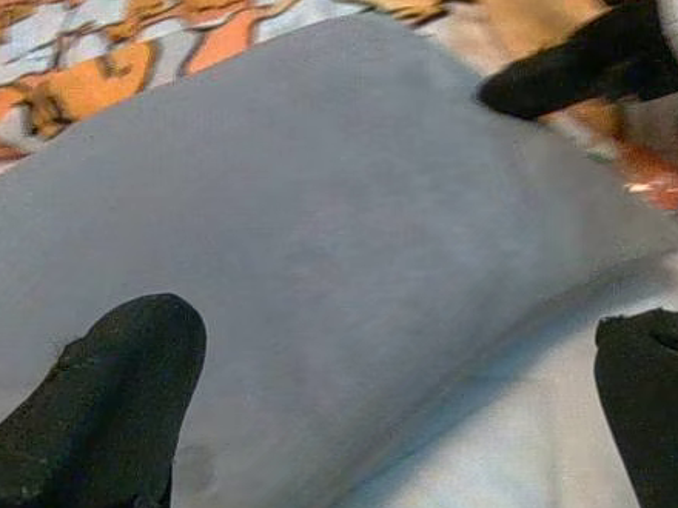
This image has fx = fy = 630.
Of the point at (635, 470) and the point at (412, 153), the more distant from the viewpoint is the point at (412, 153).
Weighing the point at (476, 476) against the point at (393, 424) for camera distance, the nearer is the point at (393, 424).
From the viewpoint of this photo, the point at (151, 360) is 3.2 inches away.
